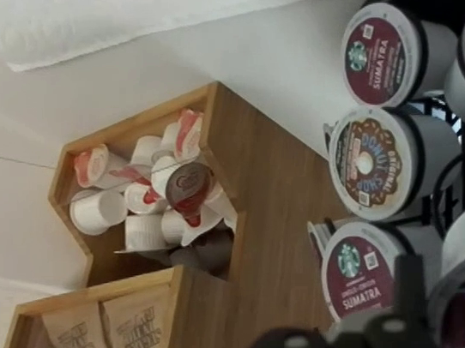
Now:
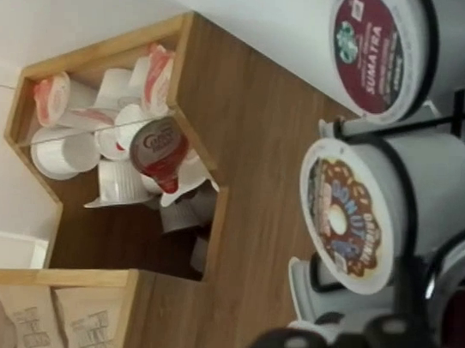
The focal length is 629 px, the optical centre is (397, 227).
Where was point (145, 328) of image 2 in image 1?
[186, 315]
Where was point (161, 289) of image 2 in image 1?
[200, 281]
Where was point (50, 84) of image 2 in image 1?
[89, 154]
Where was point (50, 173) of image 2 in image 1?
[84, 229]
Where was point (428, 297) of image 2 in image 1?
moved
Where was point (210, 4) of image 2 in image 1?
[231, 75]
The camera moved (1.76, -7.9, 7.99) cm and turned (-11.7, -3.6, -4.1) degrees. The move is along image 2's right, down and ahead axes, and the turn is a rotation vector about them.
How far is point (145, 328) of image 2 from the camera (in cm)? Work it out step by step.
In image 1: (186, 315)
Lens distortion: small
Corrected for the turn = (186, 315) rotated by (11.7, 3.6, 4.1) degrees = (229, 172)
Shift in y = 172 - 328 = -156 px
Pixels from centre = 172 - 227 = -55 px
Depth = (focal length · move down - pixels from centre · move ahead) / shift = (629 · (-7.9) - (-55) · 7.99) / (-156) = (-4969.1 - (-439.45)) / (-156) = -4529.65 / (-156) = 29.0 cm
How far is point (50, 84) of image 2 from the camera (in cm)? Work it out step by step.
In image 1: (89, 154)
Lens distortion: small
Corrected for the turn = (89, 154) rotated by (11.7, 3.6, 4.1) degrees = (134, 2)
Shift in x = 134 - 50 = 84 px
Pixels from centre = 134 - 397 = -263 px
Depth = (focal length · move right - pixels from centre · move ahead) / shift = (629 · 1.76 - (-263) · 7.99) / 84 = (1107.04 - (-2101.37)) / 84 = 3208.41 / 84 = 38.2 cm
